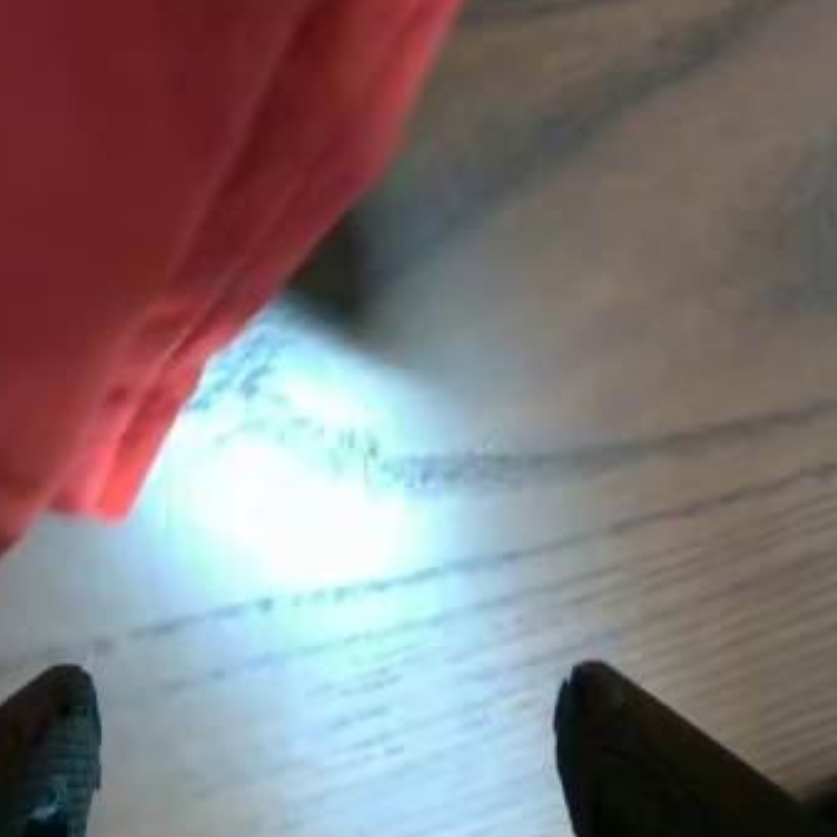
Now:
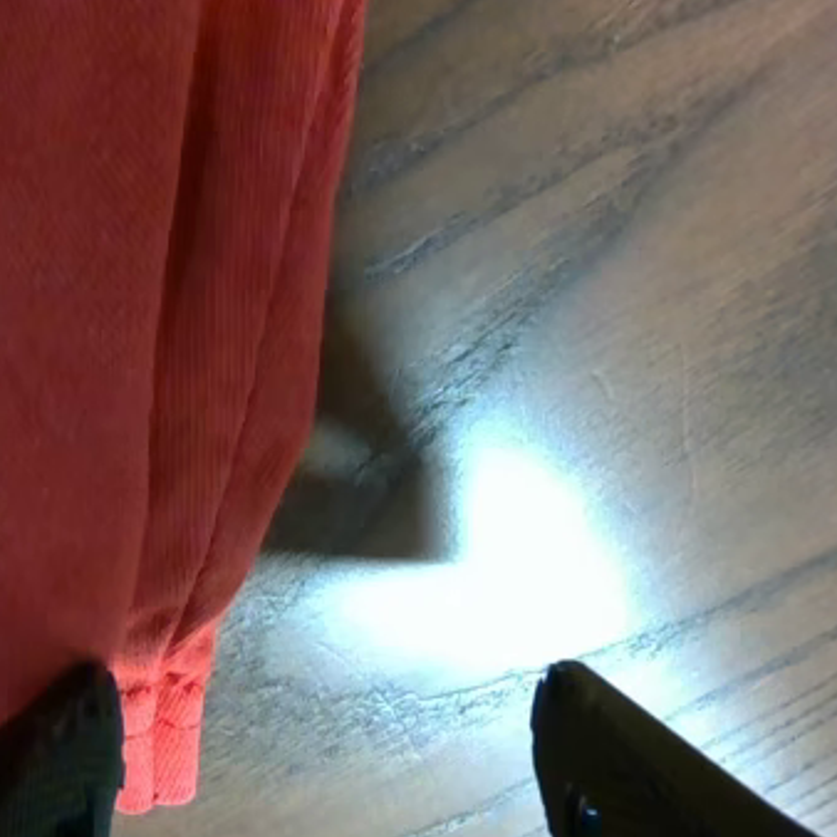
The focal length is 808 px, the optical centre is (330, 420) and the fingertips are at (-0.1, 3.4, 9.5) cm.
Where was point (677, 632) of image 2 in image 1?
[614, 457]
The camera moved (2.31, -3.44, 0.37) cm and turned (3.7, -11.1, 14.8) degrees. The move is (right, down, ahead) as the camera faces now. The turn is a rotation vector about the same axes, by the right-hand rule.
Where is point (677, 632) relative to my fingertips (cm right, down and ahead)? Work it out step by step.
In image 1: (614, 457)
Lens distortion: small
Corrected for the turn = (614, 457) rotated by (-3.7, 11.1, -14.8) degrees = (812, 412)
Shift in y = 412 − 632 = -220 px
Pixels from centre = 412 − 420 = -8 px
Depth = (focal length × move down − pixels from centre × move ahead) / shift = (808 × (-3.44) − (-8) × 0.37) / (-220) = (-2779.52 − (-2.96)) / (-220) = -2776.56 / (-220) = 12.6 cm
Right of the camera = (x − centre x) × depth / focal length = (677 − 330) × 12.6 / 808 = 5.4 cm
Down from the camera = (y − centre y) × depth / focal length = (632 − 420) × 12.6 / 808 = 3.3 cm
Offset = (right, down, depth) − fingertips = (5.4, 3.3, 12.6) − (-0.1, 3.4, 9.5) = (5.5, -0.1, 3.1) cm
Would closing now pinch that exact spot? no
